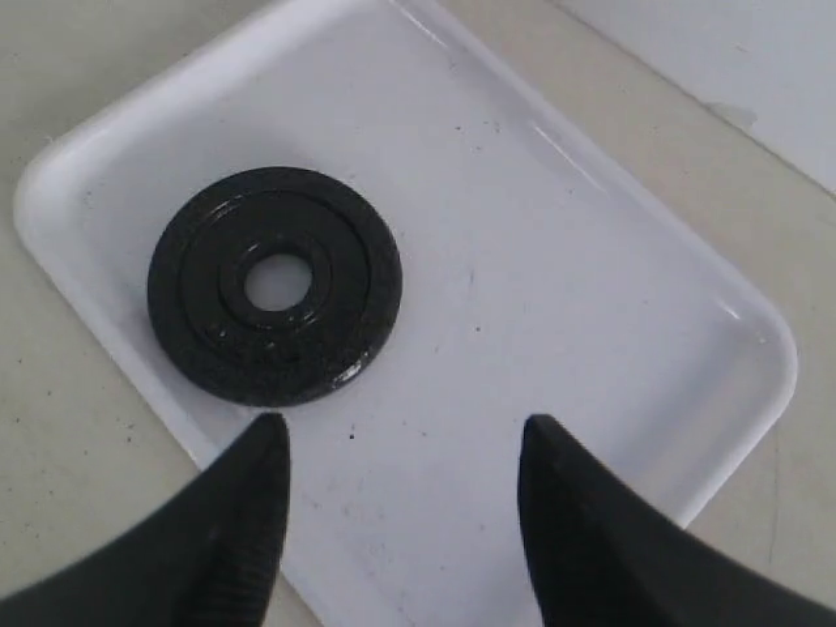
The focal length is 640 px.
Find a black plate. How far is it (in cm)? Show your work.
Location: (274, 358)
Endpoints: (148, 287), (401, 287)
Span in pixels = 401 - 148 = 253 px
True span ≈ 9.3 cm
Depth = focal length · true span / span in pixels = 640 · 9.3 / 253 = 23.5 cm
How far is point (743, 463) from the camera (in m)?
0.243
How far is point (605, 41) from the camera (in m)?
0.312
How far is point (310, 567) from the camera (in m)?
0.219
